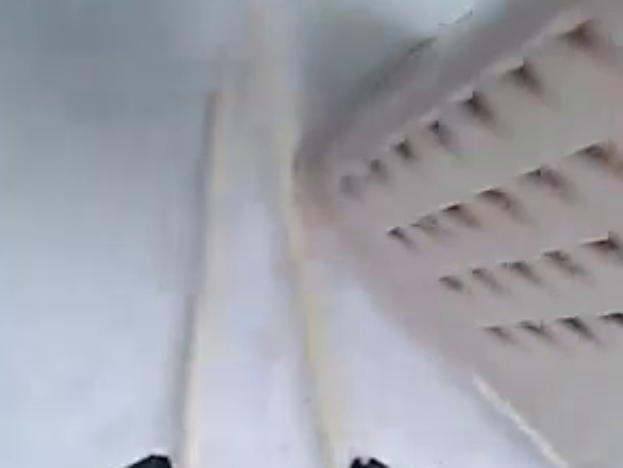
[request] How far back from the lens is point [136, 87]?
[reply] 25.1 centimeters
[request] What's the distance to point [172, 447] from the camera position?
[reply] 24.1 centimeters
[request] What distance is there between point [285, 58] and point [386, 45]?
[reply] 3.0 centimeters
